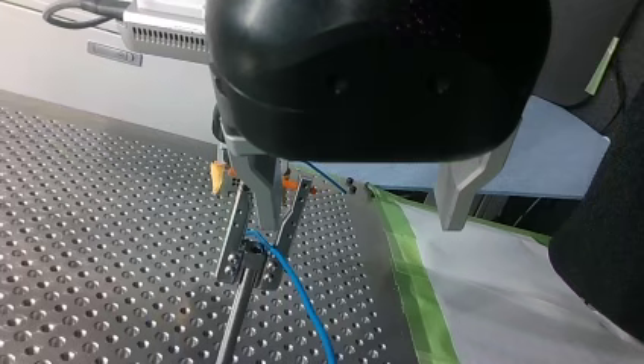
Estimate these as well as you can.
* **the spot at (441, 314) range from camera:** 18 in.
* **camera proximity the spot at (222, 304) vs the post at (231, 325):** The post at (231, 325).
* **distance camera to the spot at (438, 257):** 22 in.
